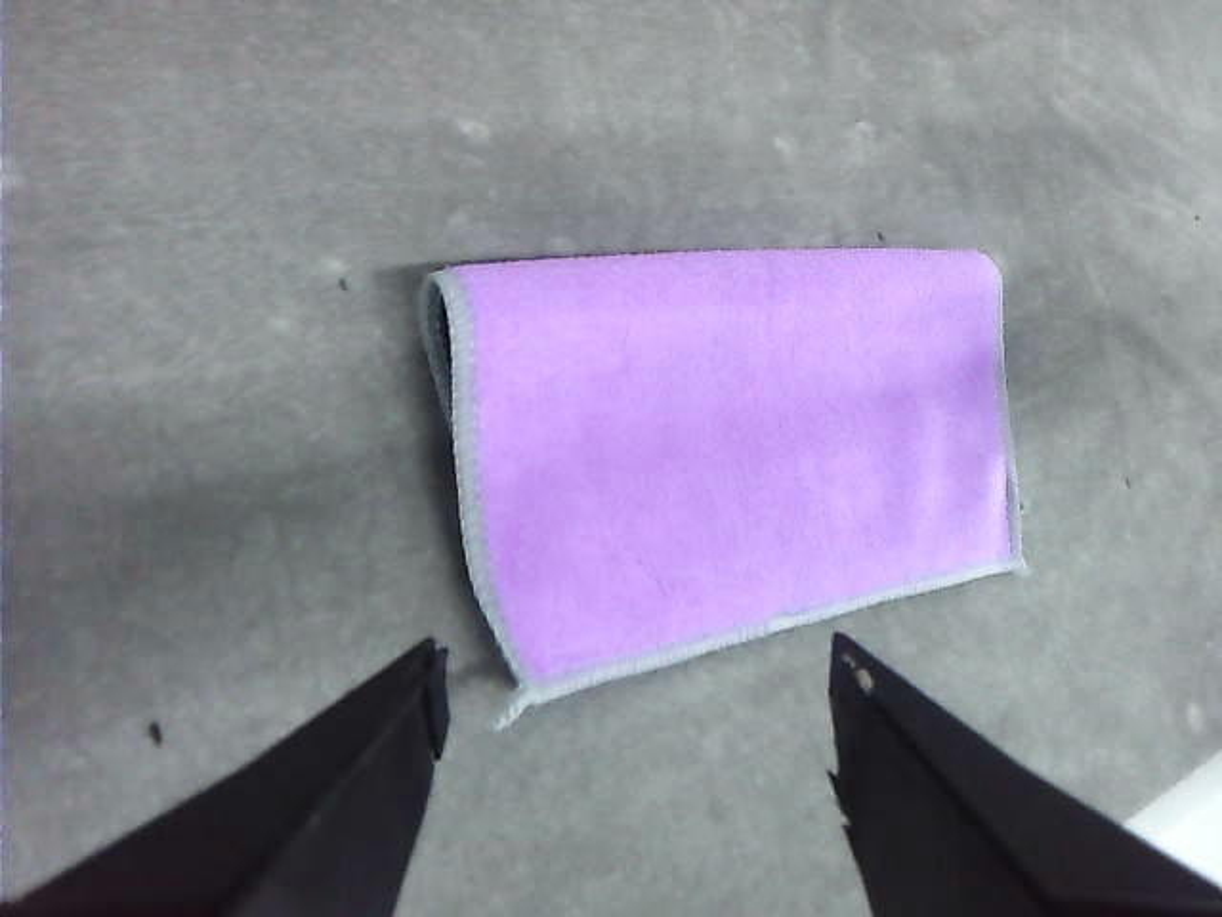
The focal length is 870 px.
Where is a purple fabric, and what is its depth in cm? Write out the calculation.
Pixel: (728, 444)
Opposite edges: (720, 253), (747, 634)
Size in the image = sqrt((747 - 720)^2 + (634 - 253)^2) = 382 px
True size ≈ 12.8 cm
Distance from the camera = focal length * true size / size in the image = 870 * 12.8 / 382 = 29.2 cm
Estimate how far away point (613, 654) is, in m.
0.26
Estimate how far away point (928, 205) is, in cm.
38.0
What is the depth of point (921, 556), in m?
0.33
